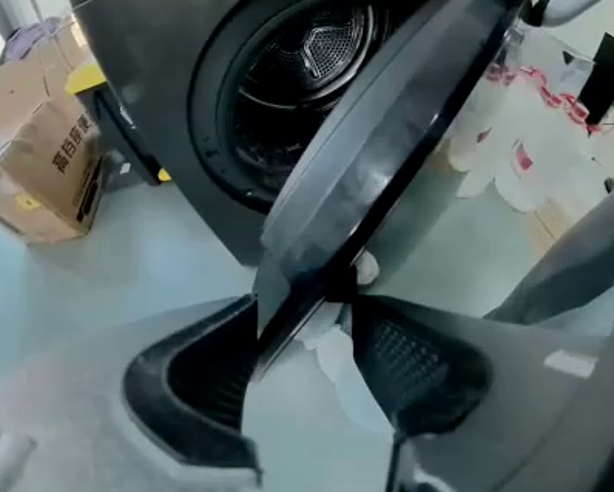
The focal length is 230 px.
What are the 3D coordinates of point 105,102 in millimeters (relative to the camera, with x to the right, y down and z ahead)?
(-597, -376, 461)

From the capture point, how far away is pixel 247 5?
14.3 centimetres

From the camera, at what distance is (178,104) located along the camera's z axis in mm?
224

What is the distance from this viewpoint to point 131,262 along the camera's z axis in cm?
74.0

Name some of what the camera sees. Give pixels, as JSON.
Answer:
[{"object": "drum", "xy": [330, 48]}]

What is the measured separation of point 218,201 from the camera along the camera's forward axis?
1.337ft

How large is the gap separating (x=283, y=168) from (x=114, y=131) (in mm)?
641

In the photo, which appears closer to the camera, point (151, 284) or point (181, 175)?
point (181, 175)

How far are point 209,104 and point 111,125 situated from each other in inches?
24.31

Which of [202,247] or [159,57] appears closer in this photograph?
[159,57]

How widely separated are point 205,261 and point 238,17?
705mm

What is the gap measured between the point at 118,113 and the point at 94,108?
0.08 m

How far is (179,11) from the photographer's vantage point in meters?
0.13

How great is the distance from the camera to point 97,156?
0.80 metres

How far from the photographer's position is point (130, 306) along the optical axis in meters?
0.68

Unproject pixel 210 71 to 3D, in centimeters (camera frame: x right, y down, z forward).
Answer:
(-11.2, -19.0, 20.1)

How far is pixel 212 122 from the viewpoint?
0.872 feet

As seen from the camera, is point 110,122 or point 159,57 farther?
point 110,122
